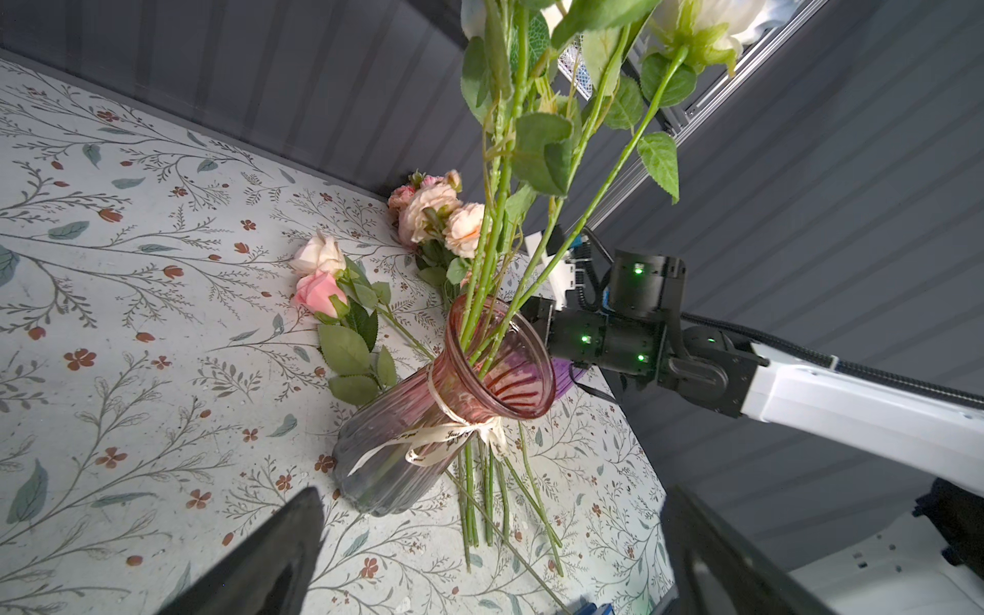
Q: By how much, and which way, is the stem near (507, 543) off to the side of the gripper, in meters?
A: 0.02 m right.
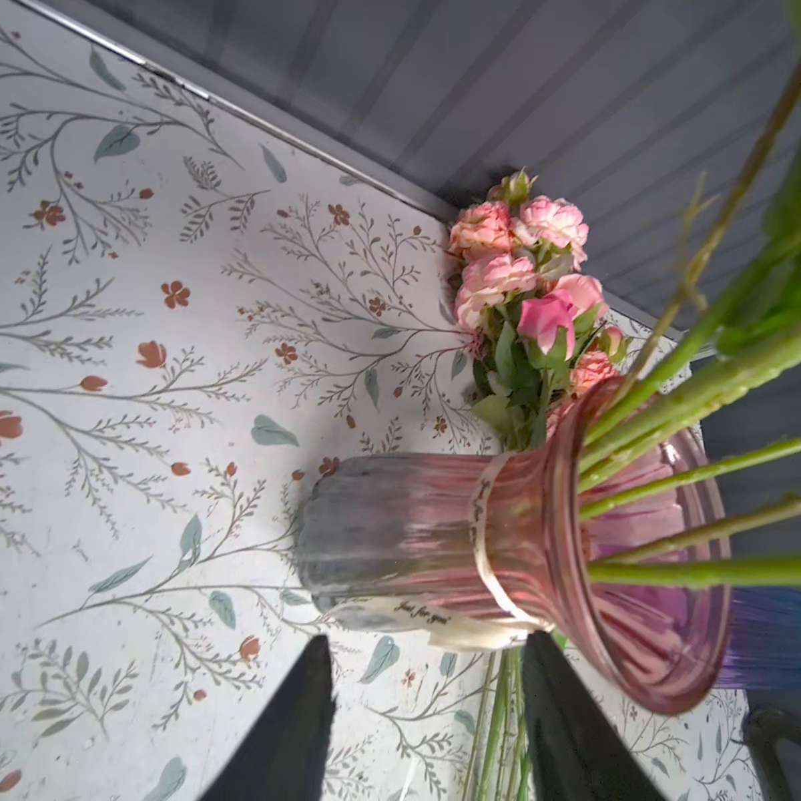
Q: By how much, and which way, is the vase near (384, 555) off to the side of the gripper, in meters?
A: 0.02 m left.
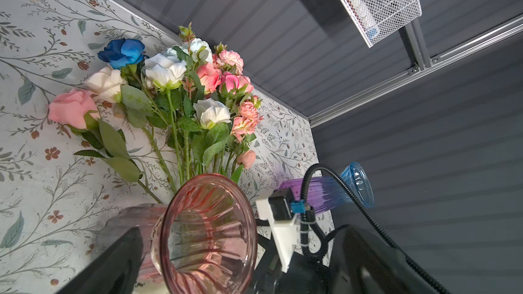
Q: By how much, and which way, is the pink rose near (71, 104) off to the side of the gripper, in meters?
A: 0.23 m left.
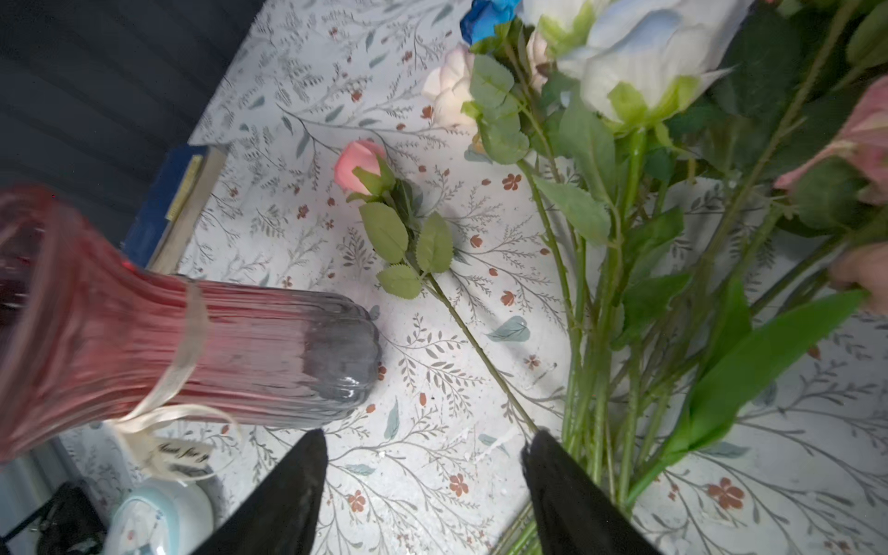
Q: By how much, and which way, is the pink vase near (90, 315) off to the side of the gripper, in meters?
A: 0.12 m left.
